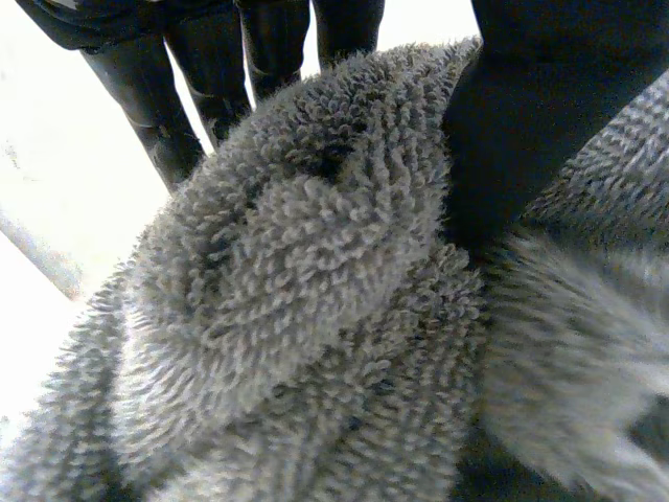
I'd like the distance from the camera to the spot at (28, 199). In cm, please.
38.6 cm.
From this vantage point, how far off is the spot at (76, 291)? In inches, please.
15.6 in.
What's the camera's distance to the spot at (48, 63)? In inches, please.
15.2 in.
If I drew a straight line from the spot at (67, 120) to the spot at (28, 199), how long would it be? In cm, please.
8.3 cm.
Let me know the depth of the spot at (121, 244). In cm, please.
40.6 cm.
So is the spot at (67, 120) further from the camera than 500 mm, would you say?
No.
